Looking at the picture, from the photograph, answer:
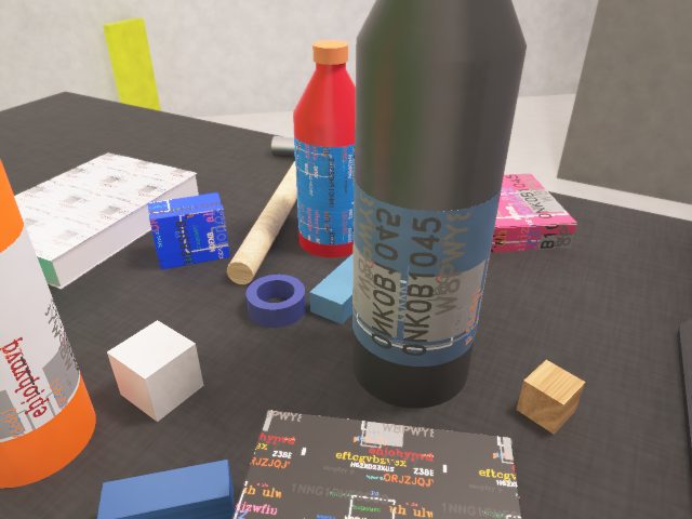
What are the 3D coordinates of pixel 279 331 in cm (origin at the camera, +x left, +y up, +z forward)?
(5.4, -5.9, 44.3)

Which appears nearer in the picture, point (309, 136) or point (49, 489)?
point (49, 489)

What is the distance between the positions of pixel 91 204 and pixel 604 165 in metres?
2.223

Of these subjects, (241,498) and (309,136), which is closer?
(241,498)

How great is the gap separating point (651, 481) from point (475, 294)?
0.506 feet

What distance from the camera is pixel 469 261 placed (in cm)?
31.6

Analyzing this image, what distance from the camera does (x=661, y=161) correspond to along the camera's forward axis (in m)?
2.178

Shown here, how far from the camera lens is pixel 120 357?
1.178 ft

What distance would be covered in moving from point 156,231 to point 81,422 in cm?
19.7

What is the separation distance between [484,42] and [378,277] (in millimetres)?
142

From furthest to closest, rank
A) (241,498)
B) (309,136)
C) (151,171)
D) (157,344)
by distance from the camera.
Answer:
(151,171), (309,136), (157,344), (241,498)

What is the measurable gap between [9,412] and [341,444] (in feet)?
0.611

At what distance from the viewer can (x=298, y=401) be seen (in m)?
0.381

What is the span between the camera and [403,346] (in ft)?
1.135

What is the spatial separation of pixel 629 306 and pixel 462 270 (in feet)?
0.782

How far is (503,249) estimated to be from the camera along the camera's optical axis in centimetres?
54.2

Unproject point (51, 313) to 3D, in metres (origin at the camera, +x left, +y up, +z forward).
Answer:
(0.167, -0.030, 0.308)

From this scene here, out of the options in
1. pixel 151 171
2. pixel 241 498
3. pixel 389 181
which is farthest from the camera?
pixel 151 171

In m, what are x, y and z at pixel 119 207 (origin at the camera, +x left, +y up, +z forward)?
(0.231, 0.054, 0.554)

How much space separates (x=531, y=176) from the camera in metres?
0.623

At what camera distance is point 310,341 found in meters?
0.433

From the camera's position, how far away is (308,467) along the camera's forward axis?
245 mm
